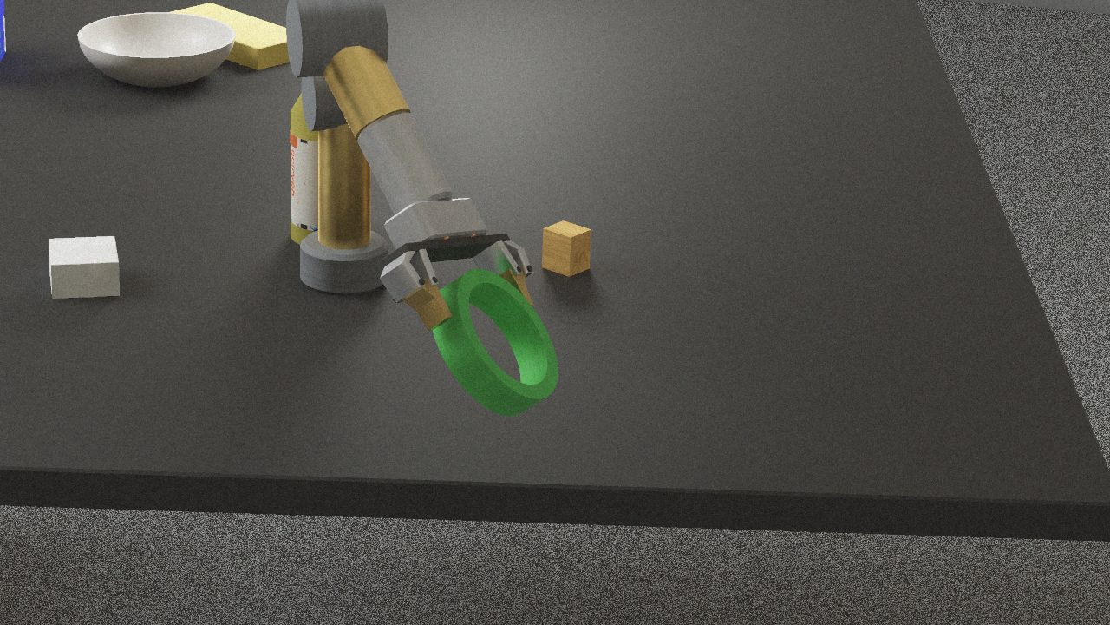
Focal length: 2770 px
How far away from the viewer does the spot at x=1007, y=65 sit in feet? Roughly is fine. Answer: 18
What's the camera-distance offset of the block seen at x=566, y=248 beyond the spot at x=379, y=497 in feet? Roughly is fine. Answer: 1
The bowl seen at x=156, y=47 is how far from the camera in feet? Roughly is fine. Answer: 9
